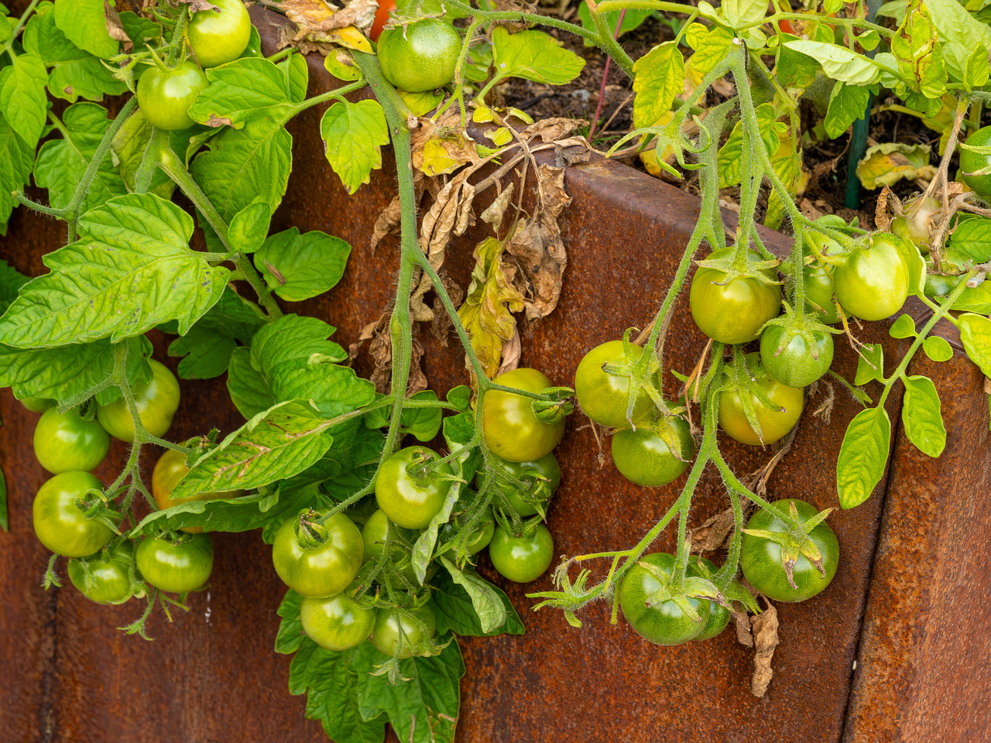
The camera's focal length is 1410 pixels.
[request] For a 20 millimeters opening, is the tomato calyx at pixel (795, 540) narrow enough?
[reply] no
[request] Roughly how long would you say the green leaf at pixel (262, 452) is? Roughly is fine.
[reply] 80 millimeters
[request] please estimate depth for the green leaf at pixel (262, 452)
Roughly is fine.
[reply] 662 millimeters
